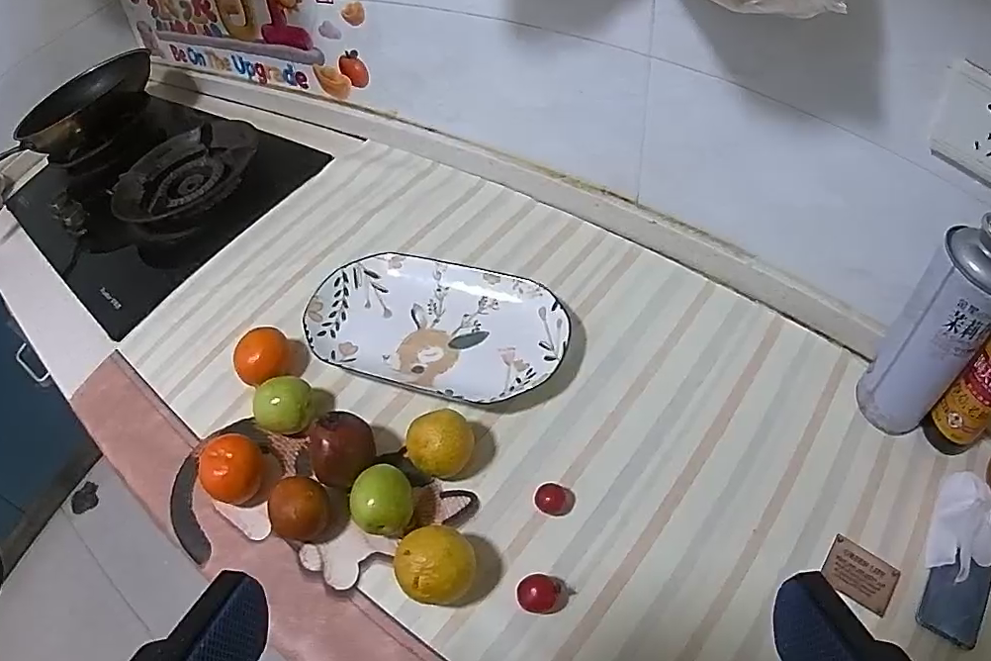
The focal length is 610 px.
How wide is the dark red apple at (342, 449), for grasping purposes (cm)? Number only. 6.6
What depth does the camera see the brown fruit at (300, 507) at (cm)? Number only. 47.8
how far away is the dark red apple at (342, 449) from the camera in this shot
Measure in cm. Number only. 49.8
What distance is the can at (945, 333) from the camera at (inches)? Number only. 16.5
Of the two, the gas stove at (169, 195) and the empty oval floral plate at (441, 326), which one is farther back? gas stove
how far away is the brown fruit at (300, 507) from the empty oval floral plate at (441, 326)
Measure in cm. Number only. 24.4
